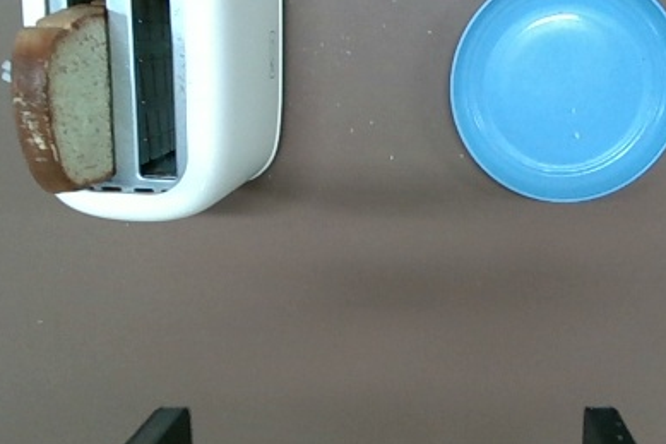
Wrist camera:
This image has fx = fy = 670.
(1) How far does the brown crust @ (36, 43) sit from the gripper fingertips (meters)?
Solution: 0.312 m
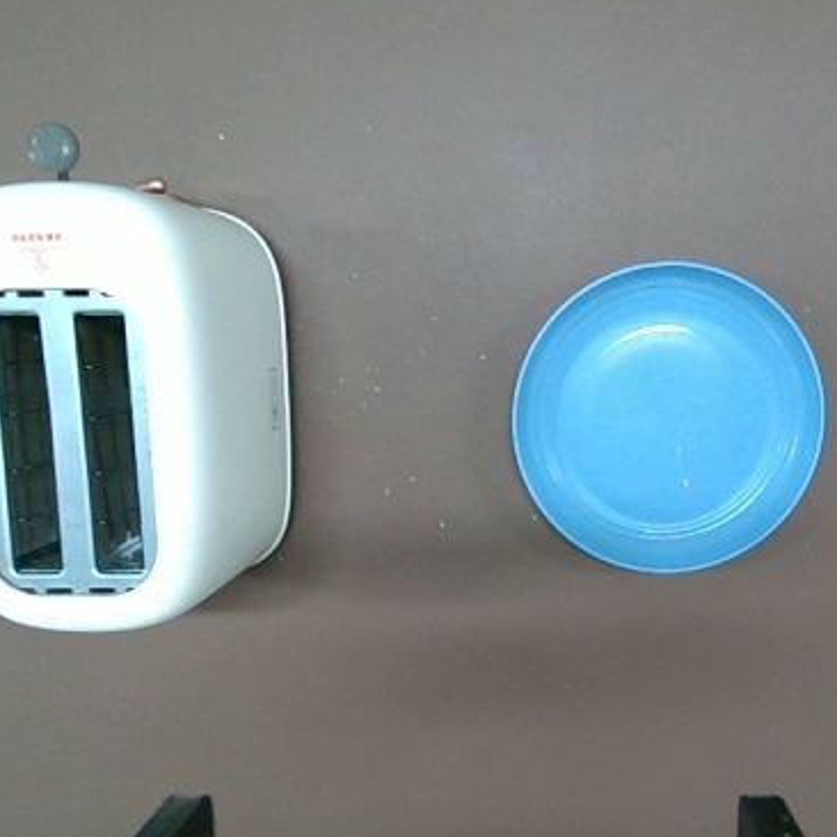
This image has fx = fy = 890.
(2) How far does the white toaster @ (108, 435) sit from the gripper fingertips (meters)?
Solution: 0.365 m
